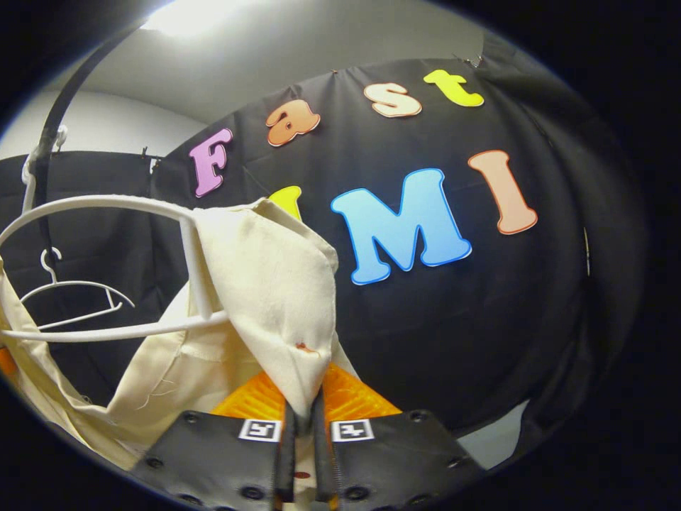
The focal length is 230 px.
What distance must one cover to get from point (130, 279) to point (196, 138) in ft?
2.73

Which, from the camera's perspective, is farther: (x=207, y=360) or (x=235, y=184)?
(x=235, y=184)

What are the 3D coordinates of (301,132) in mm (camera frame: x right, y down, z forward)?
(-121, -498, 688)

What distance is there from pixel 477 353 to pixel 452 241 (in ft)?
1.35

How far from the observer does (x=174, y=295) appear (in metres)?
0.74

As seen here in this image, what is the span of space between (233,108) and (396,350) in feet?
9.01

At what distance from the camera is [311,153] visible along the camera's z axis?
2.223ft

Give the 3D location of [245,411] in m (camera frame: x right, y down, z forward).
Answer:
(-0.038, 0.077, 0.069)

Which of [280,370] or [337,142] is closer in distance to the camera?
[280,370]

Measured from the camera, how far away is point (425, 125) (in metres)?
0.59

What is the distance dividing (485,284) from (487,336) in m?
0.19

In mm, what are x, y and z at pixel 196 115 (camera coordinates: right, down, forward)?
(-1488, -1807, 1656)

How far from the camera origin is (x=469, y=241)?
56.1cm

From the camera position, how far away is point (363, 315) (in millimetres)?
631

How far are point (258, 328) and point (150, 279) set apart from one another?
104.0 centimetres

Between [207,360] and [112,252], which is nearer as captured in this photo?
[207,360]

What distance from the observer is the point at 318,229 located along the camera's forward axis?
2.188 ft

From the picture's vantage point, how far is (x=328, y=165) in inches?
26.05

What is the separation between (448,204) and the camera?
0.57 m

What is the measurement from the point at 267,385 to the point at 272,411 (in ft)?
0.08

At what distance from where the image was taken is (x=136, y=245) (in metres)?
0.71
